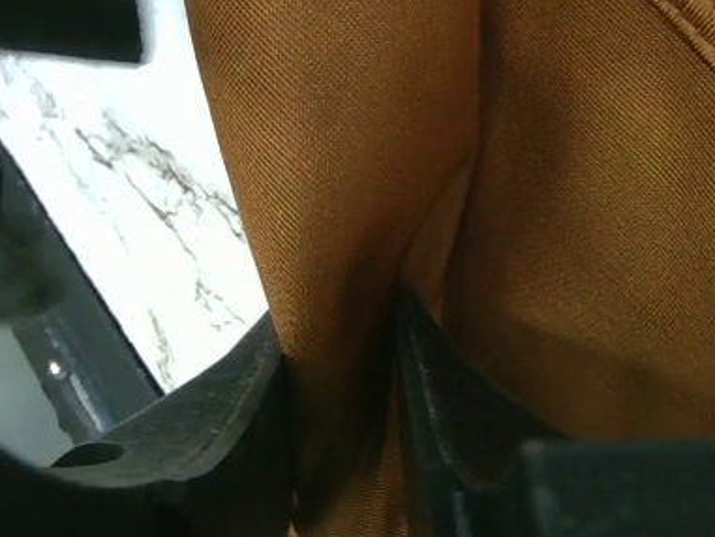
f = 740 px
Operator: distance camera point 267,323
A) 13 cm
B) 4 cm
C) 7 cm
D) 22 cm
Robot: A
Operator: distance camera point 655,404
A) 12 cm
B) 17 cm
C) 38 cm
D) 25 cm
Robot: A
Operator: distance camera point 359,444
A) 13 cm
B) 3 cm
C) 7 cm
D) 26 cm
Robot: A
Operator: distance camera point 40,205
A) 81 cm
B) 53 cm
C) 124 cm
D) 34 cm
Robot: D
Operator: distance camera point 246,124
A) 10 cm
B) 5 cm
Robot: A
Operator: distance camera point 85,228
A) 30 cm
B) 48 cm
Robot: A
